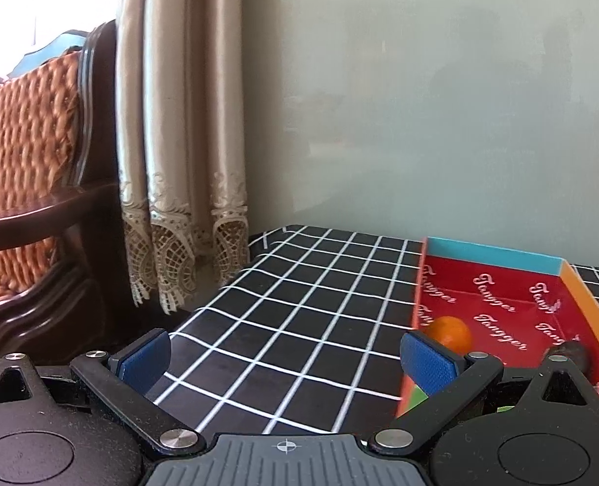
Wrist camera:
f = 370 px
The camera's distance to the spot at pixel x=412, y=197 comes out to 22.0 inches.
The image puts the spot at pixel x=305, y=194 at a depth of 24.6 inches.
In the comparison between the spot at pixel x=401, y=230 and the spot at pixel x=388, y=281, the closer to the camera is the spot at pixel x=388, y=281.
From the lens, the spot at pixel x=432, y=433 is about 2.4 inches away.
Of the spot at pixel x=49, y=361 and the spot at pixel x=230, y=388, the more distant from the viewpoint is the spot at pixel x=49, y=361.
